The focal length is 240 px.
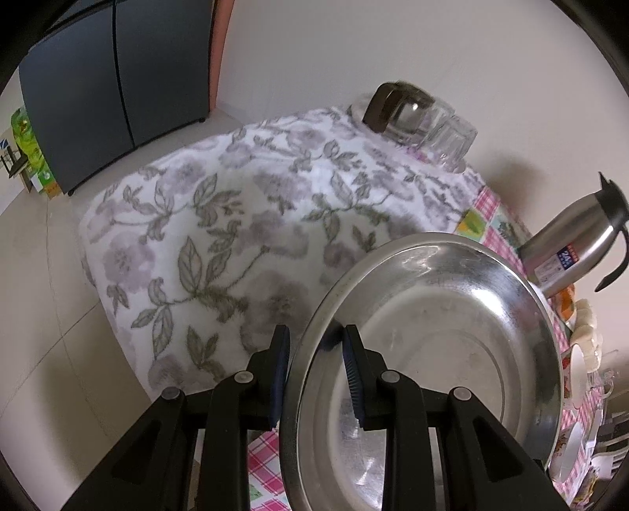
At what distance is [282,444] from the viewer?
8.1 cm

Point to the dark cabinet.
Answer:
(113, 83)

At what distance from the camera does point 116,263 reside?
18.5 centimetres

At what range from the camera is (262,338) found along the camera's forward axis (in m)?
0.189

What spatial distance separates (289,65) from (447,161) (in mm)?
676

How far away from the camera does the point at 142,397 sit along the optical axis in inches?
5.58

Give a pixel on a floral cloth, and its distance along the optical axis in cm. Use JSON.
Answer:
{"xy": [219, 236], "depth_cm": 22.5}

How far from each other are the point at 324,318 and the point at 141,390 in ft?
0.560

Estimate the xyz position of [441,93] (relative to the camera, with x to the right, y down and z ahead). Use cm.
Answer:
(30.7, -42.4, 40.3)

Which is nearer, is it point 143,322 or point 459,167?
point 143,322

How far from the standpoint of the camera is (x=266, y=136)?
1.051ft

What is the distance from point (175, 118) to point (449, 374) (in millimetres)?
1321

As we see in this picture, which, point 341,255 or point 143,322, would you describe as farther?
point 341,255

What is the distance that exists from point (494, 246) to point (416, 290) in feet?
0.965

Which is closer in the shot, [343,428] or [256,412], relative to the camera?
[256,412]

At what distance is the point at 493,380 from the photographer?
0.451 ft

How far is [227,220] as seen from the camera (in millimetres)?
235

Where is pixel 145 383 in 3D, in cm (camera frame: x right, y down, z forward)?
(-13.9, 9.3, 14.7)

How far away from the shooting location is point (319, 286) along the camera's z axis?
22.3 centimetres
